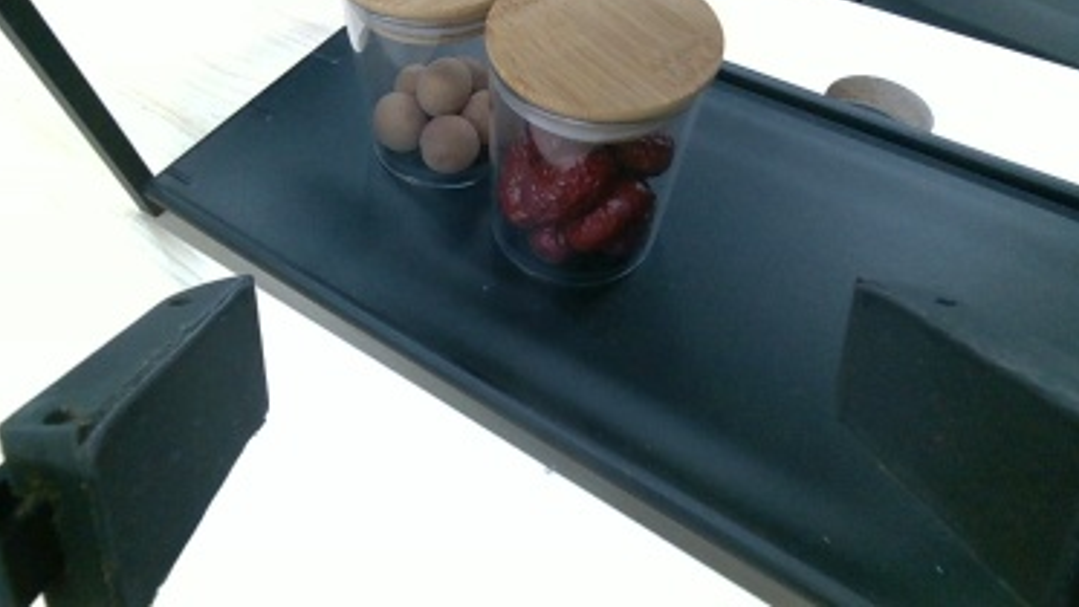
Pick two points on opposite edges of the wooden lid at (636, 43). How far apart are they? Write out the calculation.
Actual size: about 6.4 cm
Opposite edges: (487, 43), (721, 43)
Size in the image = 721 - 487 = 234 px
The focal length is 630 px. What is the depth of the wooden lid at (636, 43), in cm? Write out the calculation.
Depth = focal length * actual size / size in the image = 630 * 6.4 / 234 = 17.2 cm
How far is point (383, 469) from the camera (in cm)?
20.3
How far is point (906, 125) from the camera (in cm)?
27.2
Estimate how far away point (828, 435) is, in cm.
20.0
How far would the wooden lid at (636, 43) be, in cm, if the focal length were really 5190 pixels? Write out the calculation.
Depth = focal length * actual size / size in the image = 5190 * 6.4 / 234 = 141.9 cm
